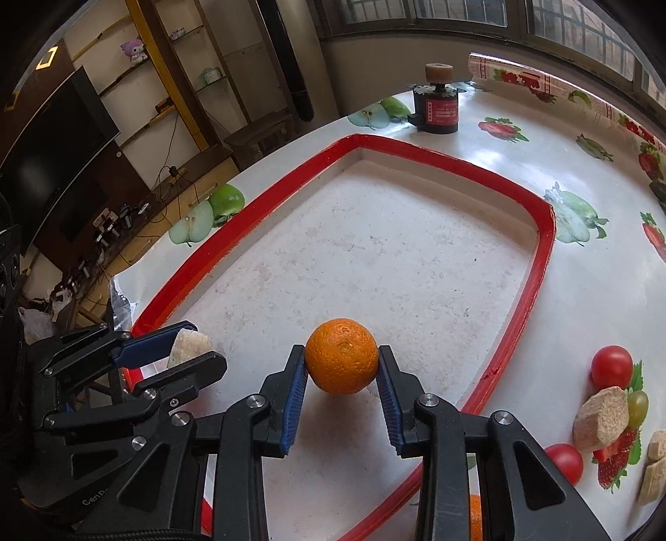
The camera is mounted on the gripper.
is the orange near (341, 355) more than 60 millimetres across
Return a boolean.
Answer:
false
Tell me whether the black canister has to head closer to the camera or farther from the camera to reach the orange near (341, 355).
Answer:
closer
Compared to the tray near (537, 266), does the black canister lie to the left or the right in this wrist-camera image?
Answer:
left
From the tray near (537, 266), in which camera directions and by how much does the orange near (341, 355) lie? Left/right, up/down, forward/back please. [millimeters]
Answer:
left by 127 millimetres / down by 42 millimetres / back by 24 millimetres
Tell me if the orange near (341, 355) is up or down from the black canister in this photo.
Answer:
down
